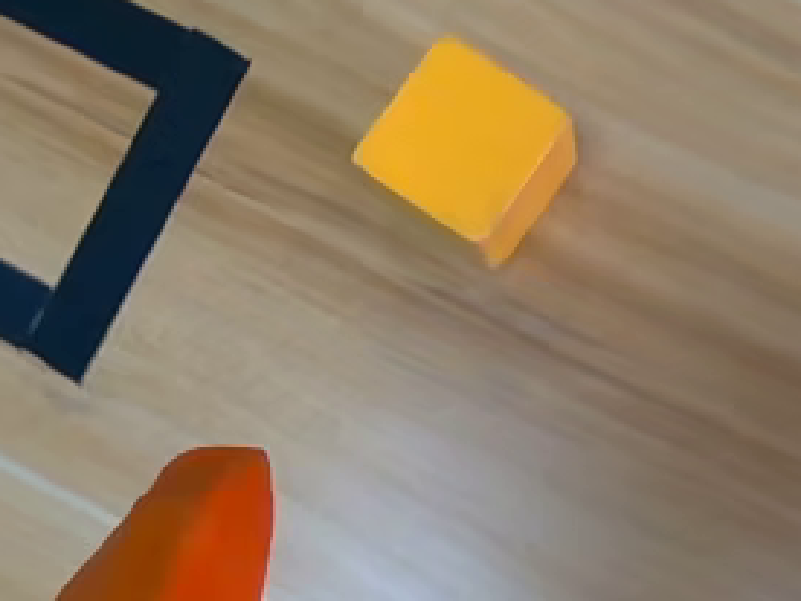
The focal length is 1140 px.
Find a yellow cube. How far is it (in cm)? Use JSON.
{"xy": [468, 143], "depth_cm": 27.2}
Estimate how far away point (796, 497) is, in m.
0.30
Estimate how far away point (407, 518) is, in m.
0.31
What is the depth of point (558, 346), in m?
0.31
